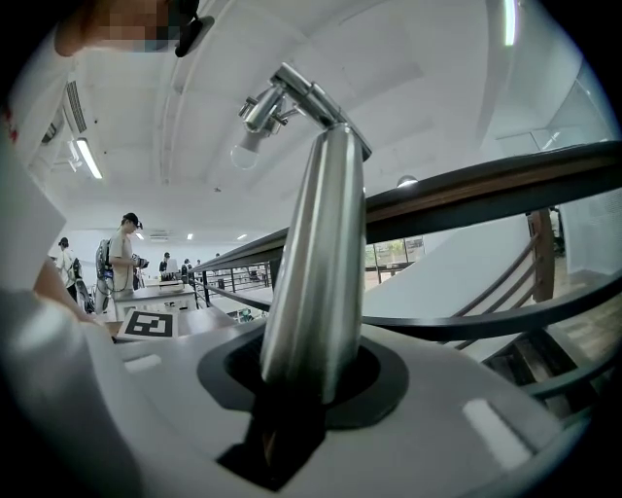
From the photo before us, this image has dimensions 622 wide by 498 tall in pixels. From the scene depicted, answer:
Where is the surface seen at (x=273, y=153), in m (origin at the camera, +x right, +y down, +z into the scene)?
(-0.931, -2.472, 3.447)

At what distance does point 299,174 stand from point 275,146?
1.383 metres

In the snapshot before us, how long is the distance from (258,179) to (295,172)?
49.42 inches

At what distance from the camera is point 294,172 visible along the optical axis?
4362 mm

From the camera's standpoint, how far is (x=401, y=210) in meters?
0.197

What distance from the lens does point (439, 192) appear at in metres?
0.159

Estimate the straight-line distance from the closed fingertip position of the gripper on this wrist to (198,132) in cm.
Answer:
397.0

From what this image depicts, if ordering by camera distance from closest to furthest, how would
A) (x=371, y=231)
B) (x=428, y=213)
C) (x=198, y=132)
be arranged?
(x=428, y=213), (x=371, y=231), (x=198, y=132)

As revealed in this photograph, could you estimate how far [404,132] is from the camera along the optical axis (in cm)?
267.7

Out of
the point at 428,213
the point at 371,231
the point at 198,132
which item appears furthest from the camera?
the point at 198,132

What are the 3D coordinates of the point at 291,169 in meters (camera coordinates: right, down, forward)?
(-0.546, -2.371, 4.204)

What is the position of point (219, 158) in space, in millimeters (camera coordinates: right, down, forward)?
(-2297, -2271, 3081)

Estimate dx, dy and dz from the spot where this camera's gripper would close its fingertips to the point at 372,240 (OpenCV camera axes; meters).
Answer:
(0.122, -0.063, 0.144)

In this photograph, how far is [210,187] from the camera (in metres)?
4.090

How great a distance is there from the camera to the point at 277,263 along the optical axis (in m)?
0.428

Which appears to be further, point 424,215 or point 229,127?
point 229,127

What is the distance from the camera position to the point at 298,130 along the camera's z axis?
2.846 m

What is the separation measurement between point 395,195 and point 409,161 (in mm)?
5224

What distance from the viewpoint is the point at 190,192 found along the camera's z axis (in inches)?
153.30

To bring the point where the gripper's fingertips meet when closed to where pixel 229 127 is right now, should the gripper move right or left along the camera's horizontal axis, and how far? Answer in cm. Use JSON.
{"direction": "left", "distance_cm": 164.1}

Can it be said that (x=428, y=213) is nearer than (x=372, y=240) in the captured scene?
Yes

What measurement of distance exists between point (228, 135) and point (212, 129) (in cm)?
38.5

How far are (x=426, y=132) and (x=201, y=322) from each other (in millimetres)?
5060

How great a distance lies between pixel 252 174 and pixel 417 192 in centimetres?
485.6

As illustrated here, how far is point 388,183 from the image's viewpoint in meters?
4.916
